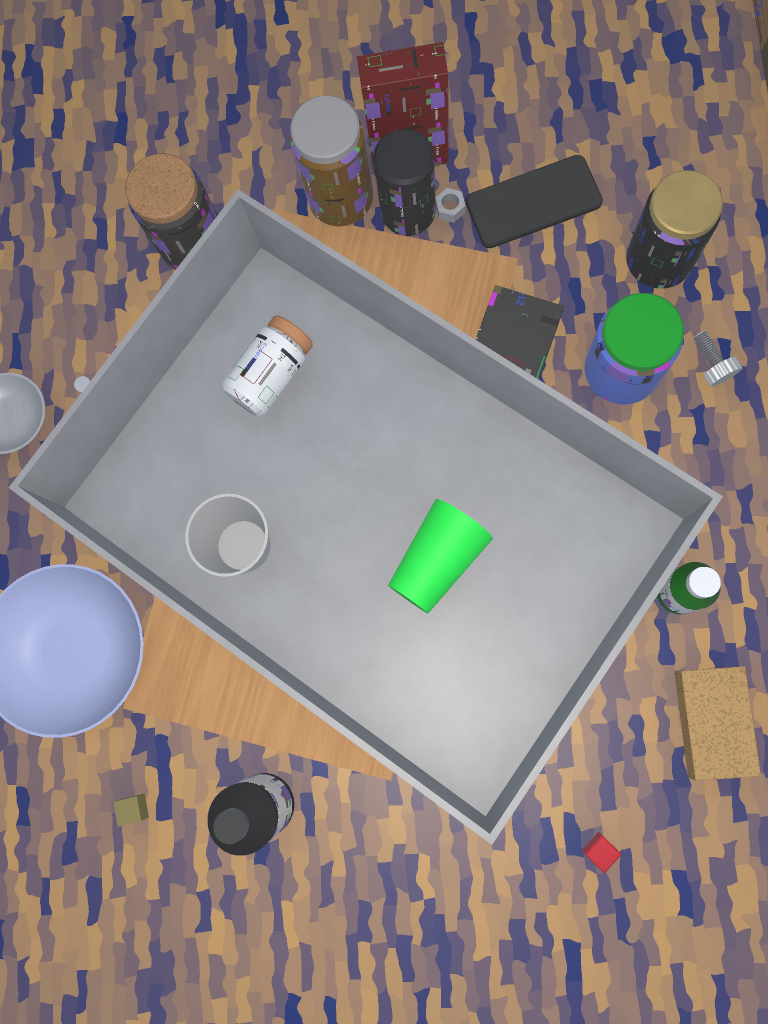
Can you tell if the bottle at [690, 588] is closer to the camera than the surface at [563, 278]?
yes

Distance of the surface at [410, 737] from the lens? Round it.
39 inches

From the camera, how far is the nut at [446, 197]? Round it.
43 inches

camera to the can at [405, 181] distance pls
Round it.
39 inches

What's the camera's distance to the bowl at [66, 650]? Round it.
41 inches

